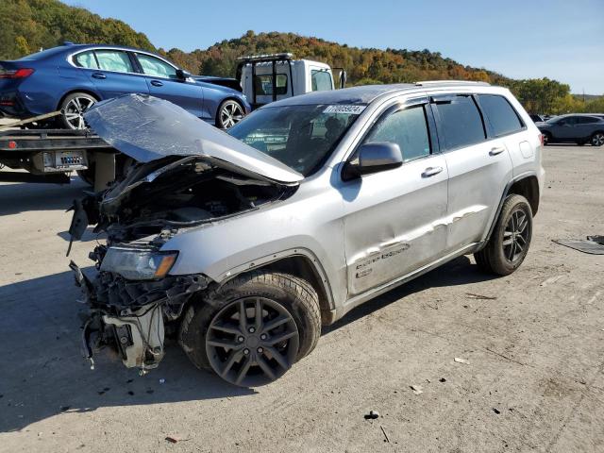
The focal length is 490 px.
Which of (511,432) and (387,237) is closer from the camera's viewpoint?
(511,432)

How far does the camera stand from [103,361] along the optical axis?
3.33 metres

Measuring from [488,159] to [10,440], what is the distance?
13.2ft

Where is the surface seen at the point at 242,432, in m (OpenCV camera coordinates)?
(-0.32, 1.10, 2.59)

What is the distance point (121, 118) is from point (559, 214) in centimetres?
695

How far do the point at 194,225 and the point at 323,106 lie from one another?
165 centimetres

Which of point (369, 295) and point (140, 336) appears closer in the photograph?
point (140, 336)

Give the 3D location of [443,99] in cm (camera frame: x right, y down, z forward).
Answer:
(121, -109, 415)

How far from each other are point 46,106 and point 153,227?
555cm

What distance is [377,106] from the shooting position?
358 cm

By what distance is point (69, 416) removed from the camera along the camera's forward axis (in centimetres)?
274

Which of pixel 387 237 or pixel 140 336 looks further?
pixel 387 237

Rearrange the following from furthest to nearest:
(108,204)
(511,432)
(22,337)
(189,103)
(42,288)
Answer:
(189,103), (42,288), (22,337), (108,204), (511,432)

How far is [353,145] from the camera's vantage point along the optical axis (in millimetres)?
3354

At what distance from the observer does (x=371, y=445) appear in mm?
2459

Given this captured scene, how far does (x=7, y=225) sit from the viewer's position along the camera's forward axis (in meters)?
6.84

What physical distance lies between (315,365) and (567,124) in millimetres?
25579

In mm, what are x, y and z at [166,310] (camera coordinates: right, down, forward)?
(-744, 459, 2666)

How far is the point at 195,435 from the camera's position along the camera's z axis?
2564 millimetres

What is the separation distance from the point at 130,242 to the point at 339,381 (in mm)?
1523

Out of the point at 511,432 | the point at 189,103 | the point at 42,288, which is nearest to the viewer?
the point at 511,432

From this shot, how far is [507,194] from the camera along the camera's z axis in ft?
15.1

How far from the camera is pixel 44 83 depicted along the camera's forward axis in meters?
7.24
